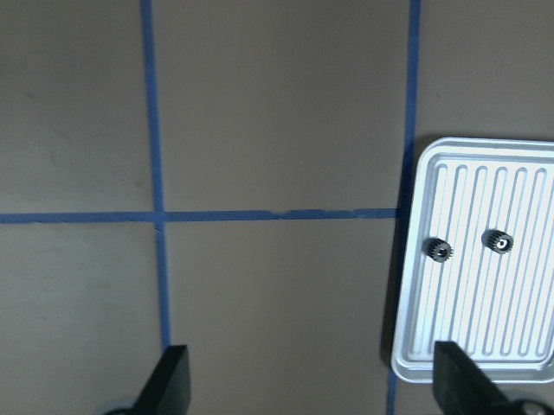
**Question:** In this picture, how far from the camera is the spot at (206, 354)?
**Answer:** 426 mm.

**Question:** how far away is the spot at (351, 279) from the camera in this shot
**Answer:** 415 mm.

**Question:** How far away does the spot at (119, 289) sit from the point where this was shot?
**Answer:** 407 mm.

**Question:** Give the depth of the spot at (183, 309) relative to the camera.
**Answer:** 414 mm.

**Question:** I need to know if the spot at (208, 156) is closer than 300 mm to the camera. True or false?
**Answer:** False.

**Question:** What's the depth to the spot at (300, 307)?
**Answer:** 419 mm.

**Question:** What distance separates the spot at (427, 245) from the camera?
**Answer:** 408 mm.

